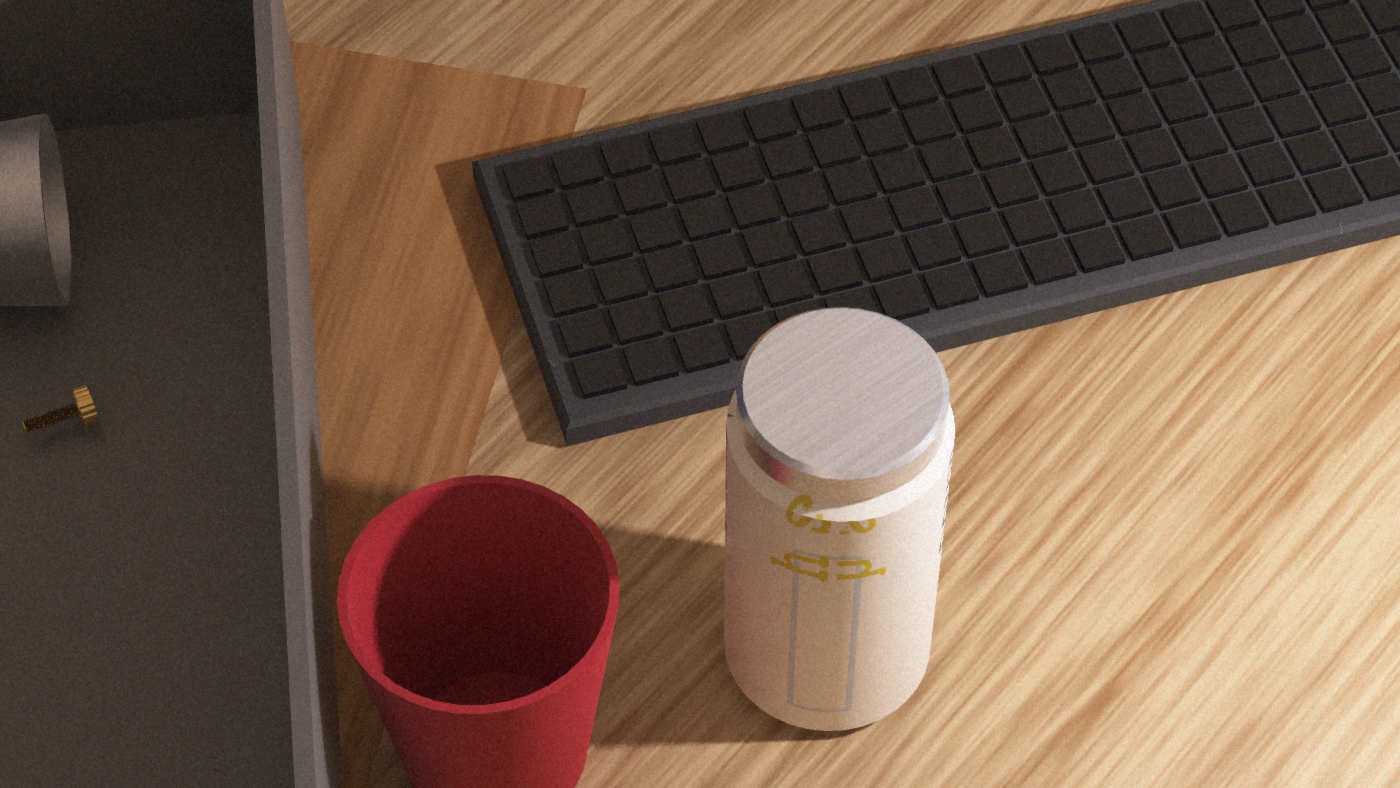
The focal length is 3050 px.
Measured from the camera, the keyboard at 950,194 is 1.135 meters away.
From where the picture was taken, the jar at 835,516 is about 0.912 meters away.
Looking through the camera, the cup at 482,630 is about 1.013 meters away.
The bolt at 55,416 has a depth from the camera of 1.081 meters.
